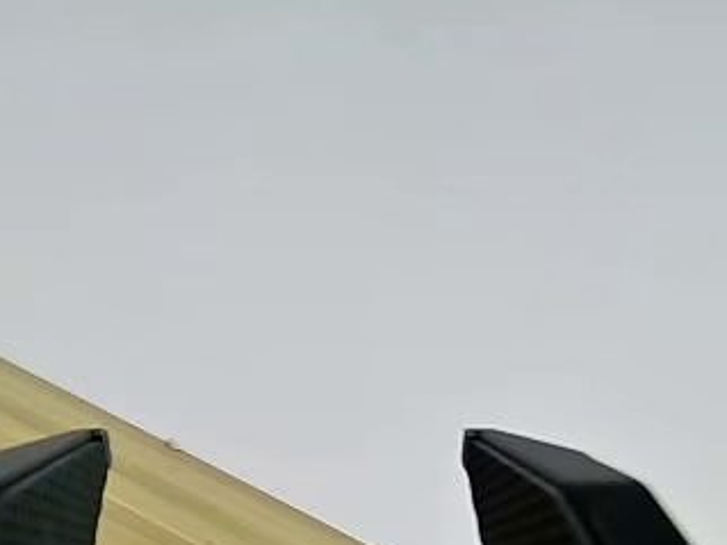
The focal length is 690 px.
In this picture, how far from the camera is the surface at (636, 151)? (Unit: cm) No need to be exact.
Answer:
about 69 centimetres
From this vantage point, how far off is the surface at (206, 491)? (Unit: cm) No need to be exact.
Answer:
about 68 centimetres
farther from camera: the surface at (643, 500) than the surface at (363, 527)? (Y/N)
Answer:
N
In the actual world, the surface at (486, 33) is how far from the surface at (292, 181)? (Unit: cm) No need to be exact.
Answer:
about 23 centimetres
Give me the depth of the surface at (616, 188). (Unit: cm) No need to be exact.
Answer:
about 69 centimetres
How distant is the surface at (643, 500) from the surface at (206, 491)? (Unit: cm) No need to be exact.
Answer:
about 67 centimetres
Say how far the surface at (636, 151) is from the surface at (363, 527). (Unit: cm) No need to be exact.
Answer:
about 46 centimetres
